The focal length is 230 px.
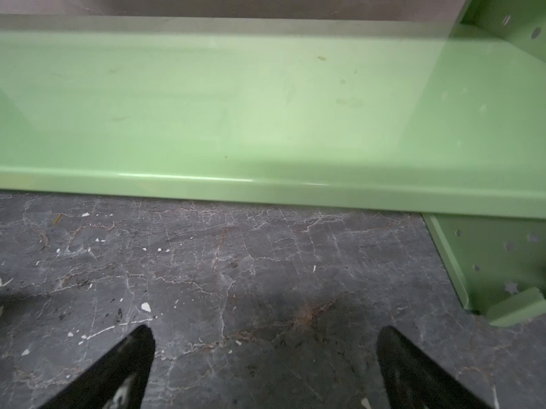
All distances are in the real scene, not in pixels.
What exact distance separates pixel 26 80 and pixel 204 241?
0.485ft

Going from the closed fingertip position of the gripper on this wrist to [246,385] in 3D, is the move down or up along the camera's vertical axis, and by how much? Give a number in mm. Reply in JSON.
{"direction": "down", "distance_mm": 56}

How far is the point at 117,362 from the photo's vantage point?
69 millimetres

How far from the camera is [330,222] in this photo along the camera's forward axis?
0.730 feet

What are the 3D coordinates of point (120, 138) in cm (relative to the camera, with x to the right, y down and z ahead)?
(-6.3, -2.6, 9.3)

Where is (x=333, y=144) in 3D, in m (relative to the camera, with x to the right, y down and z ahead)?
(0.024, -0.023, 0.094)

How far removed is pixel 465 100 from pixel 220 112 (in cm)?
12.2

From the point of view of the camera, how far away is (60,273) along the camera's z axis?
0.608 feet

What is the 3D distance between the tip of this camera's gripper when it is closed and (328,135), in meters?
0.083

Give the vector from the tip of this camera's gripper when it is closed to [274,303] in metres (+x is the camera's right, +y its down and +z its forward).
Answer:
(0.005, 0.020, 0.080)

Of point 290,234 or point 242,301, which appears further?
point 290,234

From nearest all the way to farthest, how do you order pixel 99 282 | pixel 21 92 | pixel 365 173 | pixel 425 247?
pixel 365 173, pixel 21 92, pixel 99 282, pixel 425 247

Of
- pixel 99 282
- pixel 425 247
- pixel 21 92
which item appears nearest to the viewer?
pixel 21 92

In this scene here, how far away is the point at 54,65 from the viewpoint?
136 mm

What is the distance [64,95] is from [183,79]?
60 mm

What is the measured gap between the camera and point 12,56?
144 mm

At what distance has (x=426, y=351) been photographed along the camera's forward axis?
157 millimetres

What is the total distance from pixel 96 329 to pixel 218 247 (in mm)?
100

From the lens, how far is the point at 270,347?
156 millimetres

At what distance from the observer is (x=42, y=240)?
0.204 m

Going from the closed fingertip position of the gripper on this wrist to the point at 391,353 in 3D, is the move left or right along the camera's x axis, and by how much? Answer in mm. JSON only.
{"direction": "right", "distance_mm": 47}

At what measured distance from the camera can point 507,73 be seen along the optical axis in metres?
0.135

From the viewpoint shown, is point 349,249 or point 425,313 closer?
point 425,313

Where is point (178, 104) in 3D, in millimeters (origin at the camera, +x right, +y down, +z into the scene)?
(-46, -46, 111)

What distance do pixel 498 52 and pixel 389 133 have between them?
0.128 meters

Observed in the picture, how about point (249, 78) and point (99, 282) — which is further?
point (99, 282)

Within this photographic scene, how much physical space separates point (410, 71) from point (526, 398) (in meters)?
0.197
